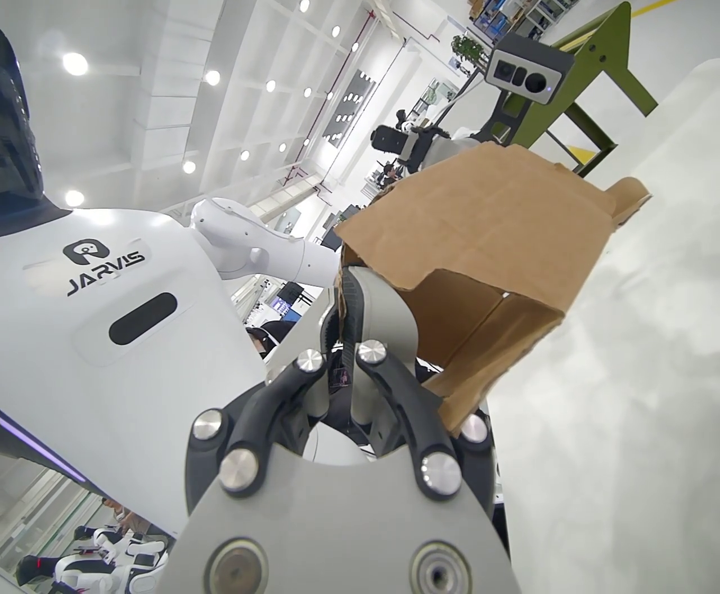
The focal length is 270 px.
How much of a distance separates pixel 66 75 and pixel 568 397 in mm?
4390

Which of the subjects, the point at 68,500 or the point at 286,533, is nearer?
the point at 286,533

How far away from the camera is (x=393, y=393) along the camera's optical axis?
73 mm

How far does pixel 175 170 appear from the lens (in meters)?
4.306

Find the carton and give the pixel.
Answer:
(495, 213)

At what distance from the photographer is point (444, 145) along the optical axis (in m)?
0.257

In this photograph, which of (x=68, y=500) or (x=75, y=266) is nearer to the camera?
(x=75, y=266)

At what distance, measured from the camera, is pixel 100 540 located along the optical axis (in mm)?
2344

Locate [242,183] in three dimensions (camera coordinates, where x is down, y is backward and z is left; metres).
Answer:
(-2.356, -5.933, 2.217)

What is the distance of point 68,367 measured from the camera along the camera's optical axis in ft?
0.685

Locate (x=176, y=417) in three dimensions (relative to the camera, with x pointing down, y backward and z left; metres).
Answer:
(0.127, -0.268, 0.166)

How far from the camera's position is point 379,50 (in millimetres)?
5920

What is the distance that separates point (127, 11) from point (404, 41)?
5.605m

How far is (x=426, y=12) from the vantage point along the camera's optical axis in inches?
196.81

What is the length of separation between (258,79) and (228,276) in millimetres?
5542

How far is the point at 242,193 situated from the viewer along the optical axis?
6071mm

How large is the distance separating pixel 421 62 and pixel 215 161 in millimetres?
5031

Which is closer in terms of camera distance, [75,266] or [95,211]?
[75,266]
